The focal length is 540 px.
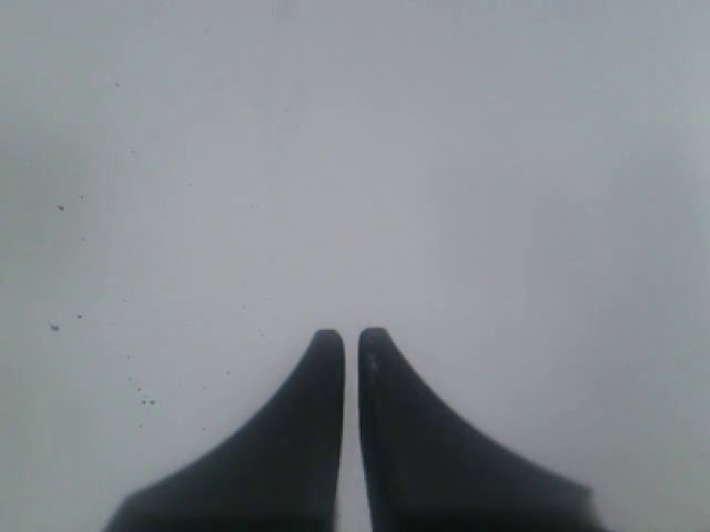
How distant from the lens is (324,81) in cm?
69.9

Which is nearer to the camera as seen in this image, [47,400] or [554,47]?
[47,400]

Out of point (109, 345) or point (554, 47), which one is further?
point (554, 47)

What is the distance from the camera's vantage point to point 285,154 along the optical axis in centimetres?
68.3

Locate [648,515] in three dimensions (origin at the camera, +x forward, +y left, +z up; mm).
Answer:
(855, -459, -427)

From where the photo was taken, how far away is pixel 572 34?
78.8 centimetres

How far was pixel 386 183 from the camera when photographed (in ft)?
2.366

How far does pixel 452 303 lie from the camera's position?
29.68 inches

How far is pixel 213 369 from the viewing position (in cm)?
65.1

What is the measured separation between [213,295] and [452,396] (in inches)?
13.91

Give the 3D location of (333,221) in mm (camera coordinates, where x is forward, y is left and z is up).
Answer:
(700, 25, 26)

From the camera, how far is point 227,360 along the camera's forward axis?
2.159ft

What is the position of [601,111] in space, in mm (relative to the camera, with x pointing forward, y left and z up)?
(800, -362, 189)

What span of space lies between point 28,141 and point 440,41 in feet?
1.698

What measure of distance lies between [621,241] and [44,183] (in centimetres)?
76.8

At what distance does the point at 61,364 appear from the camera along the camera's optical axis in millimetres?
595

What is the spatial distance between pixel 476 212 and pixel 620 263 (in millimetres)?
246

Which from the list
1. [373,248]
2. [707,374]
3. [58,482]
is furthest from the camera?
[707,374]

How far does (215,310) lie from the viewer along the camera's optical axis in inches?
25.75

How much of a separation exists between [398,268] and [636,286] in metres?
0.380

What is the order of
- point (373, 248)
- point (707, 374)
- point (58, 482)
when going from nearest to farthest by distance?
point (58, 482) < point (373, 248) < point (707, 374)

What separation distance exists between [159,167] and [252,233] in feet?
0.428

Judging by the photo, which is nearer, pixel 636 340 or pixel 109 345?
pixel 109 345
